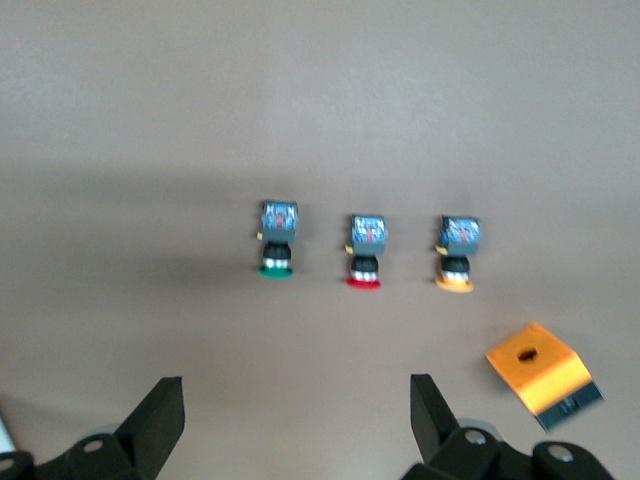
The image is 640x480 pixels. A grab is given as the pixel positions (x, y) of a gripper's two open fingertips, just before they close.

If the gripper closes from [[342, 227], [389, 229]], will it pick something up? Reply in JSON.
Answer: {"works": true}

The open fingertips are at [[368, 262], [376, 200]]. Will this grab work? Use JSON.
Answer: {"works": false, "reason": "blocked"}

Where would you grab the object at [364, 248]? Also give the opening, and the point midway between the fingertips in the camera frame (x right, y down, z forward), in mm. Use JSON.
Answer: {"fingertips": [[339, 232], [391, 233]], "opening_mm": 56, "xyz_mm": [46, -9, 413]}

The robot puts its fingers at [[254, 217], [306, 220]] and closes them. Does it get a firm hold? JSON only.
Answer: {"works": true}

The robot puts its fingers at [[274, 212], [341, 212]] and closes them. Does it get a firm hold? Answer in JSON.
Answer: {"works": false, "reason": "finger_hits_object"}

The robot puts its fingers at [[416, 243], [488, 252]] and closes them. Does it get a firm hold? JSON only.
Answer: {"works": true}

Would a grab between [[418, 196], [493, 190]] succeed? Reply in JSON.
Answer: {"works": false, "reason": "misses"}

